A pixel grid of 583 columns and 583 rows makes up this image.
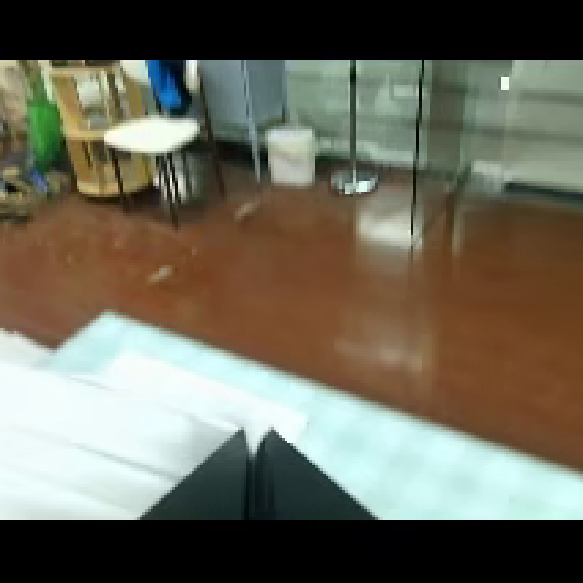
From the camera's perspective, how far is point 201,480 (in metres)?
0.15

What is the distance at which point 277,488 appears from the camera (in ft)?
0.48

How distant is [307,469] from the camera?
0.519 ft

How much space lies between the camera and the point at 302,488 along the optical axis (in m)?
0.15

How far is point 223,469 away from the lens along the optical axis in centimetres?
15.5

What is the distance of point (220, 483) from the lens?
0.15m
